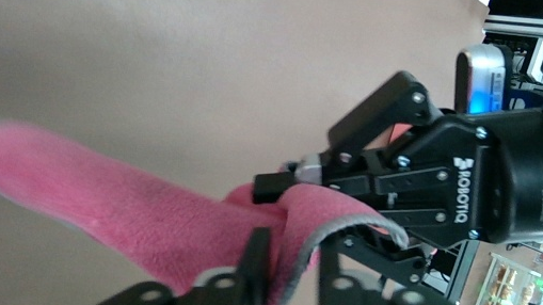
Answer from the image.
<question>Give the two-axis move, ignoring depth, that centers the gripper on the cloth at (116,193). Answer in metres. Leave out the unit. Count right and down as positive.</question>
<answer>[-0.082, -0.024]</answer>
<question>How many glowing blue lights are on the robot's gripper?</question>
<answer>One blue light.</answer>
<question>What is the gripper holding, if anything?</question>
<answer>The gripper is holding a pink cloth with a grey edge.</answer>
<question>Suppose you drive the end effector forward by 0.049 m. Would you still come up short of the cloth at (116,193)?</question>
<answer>nope</answer>
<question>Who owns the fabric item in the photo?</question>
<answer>Can't tell from the photo.</answer>
